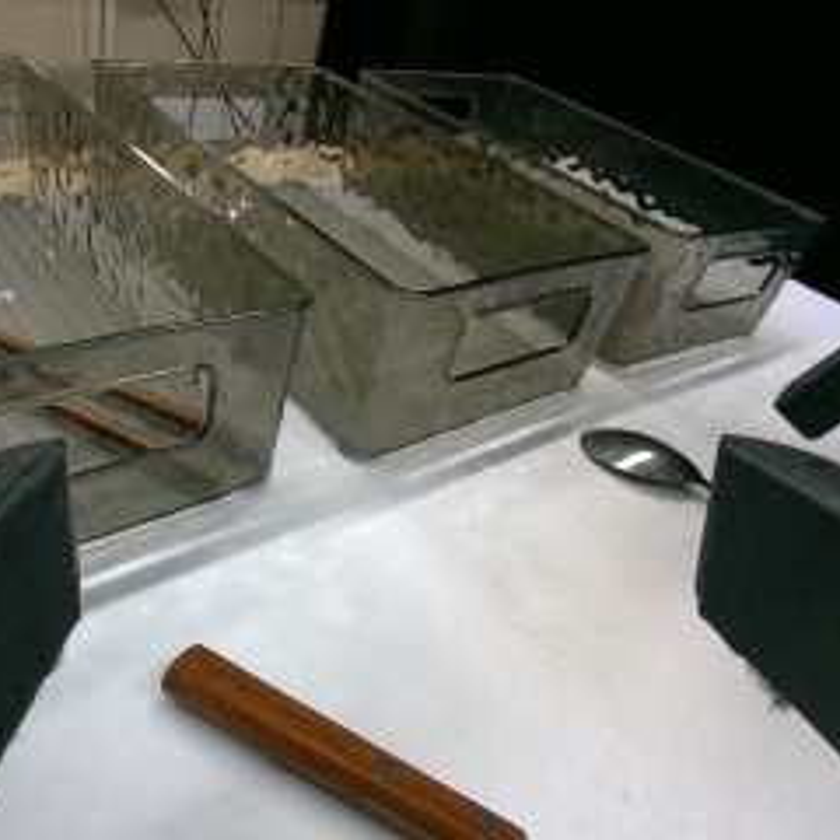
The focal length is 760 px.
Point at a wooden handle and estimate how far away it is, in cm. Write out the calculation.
Location: (327, 754)
Endpoints: (326, 786), (353, 737)
Apparent size = √((353 − 326)² + (786 − 737)²) = 56 px
Actual size ≈ 1.3 cm
Depth = focal length × actual size ÷ apparent size = 760 × 1.3 ÷ 56 = 17.6 cm
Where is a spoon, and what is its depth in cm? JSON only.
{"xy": [624, 449], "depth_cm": 33.8}
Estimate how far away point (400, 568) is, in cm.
25.9
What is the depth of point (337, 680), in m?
0.22
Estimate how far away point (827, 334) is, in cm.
49.7
